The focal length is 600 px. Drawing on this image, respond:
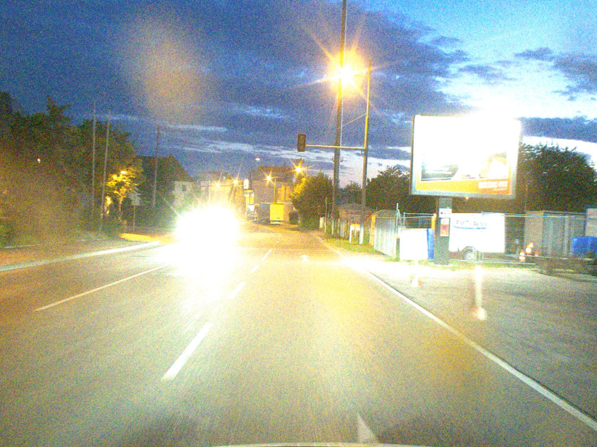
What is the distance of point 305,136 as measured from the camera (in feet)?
121

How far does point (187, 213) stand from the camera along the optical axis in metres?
74.2

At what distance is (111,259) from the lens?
73.7 ft

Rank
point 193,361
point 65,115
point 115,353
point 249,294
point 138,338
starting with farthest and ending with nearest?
point 65,115 → point 249,294 → point 138,338 → point 115,353 → point 193,361

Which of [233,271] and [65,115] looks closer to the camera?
[233,271]

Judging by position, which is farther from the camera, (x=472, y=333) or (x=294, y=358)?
(x=472, y=333)

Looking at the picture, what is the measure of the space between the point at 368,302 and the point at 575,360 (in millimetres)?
5091

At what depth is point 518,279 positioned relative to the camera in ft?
61.2

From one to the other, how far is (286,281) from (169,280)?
3010 mm

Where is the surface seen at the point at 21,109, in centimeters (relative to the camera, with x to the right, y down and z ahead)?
(-3315, -1303, 7195)

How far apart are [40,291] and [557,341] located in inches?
388

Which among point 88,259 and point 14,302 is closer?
point 14,302

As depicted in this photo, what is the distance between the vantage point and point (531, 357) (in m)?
7.39

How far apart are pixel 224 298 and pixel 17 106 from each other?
65953mm

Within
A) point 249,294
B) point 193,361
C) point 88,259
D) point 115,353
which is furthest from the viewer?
point 88,259

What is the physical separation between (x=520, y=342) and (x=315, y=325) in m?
2.90

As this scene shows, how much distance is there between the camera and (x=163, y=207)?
7579cm

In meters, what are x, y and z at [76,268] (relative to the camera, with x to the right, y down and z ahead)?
(-6.86, 1.31, 18.60)

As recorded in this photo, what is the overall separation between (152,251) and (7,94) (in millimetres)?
45973

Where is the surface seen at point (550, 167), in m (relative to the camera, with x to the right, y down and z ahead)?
(17.13, -3.67, 41.00)

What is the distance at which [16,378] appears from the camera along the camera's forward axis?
5.84 m

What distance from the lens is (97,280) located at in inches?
592

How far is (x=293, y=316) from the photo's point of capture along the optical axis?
393 inches
